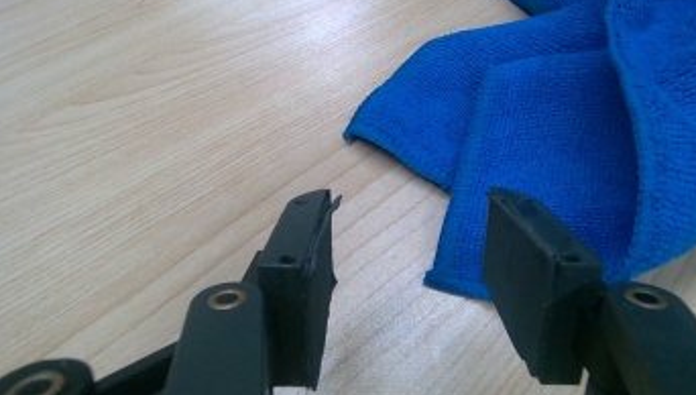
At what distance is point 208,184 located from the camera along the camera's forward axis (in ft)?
0.562

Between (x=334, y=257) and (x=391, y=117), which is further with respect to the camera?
(x=391, y=117)

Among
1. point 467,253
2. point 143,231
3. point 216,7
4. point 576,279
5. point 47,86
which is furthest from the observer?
point 216,7

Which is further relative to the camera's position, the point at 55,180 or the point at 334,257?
the point at 55,180

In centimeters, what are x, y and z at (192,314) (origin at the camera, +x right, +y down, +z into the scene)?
(-2.3, 1.8, 6.8)

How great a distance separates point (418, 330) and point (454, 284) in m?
0.019

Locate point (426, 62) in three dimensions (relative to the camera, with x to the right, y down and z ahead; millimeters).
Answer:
(34, -57, 186)

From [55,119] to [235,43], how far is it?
0.086 metres

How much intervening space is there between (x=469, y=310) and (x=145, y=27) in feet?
0.688

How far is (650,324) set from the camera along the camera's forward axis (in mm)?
59

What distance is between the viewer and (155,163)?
0.179m

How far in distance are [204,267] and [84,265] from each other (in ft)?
0.140

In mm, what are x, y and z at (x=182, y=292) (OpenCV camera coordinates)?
(-55, 31, 148)

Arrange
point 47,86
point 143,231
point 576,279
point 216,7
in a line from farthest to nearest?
point 216,7 > point 47,86 > point 143,231 > point 576,279

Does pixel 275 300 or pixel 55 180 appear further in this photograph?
pixel 55 180

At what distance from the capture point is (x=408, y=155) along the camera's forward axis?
0.542 feet

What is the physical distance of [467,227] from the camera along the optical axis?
5.52 inches

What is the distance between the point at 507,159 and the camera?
154 mm

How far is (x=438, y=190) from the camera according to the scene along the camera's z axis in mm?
162

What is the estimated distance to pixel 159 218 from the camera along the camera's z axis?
0.164 m

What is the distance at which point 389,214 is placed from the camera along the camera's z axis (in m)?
0.158

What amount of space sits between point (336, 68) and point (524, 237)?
0.144 m

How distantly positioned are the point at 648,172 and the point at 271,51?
16.6 centimetres
